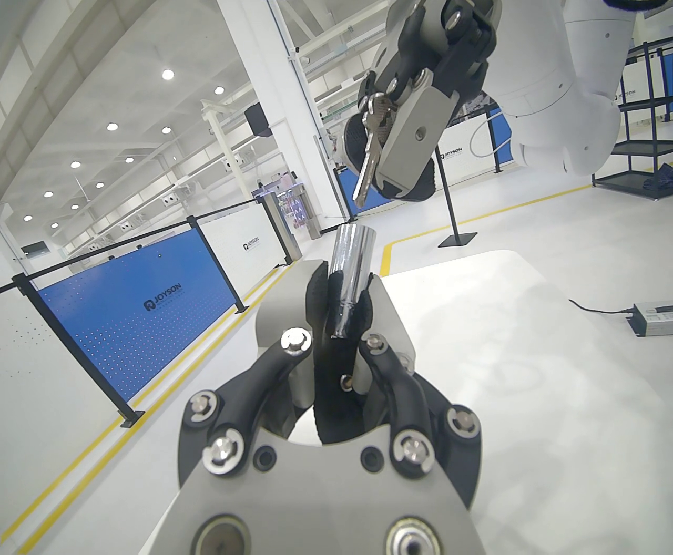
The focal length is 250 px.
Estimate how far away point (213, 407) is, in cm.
7.1
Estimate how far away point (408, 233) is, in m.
3.19
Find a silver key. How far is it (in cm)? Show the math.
Pixel: (379, 109)
Edge pixels: (368, 189), (380, 92)
Apparent size = sqrt((380 - 368)^2 + (189 - 92)^2) = 98 px
Actual size: about 4.8 cm
Depth = focal length * actual size / apparent size = 250 * 4.8 / 98 = 12.2 cm
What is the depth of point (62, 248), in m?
5.34
